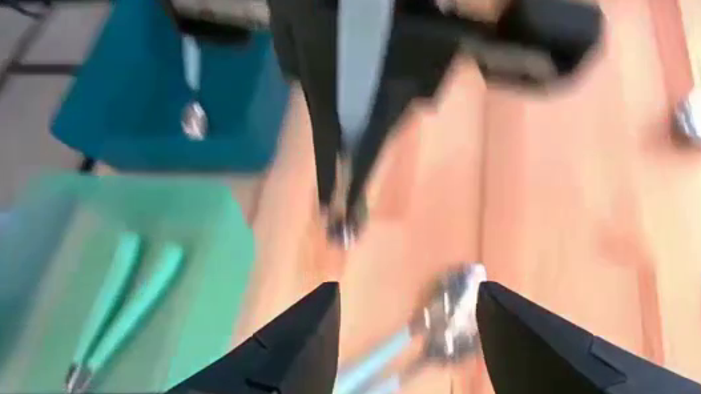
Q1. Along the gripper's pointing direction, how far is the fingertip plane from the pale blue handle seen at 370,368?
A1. 0.152 metres.

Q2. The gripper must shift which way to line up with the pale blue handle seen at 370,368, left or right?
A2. Left.

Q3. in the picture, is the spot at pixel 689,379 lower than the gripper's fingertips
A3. Yes.

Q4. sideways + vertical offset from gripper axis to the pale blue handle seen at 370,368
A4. 0.017 metres to the left; 0.137 metres down.

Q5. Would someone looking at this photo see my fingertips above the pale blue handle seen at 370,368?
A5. Yes.

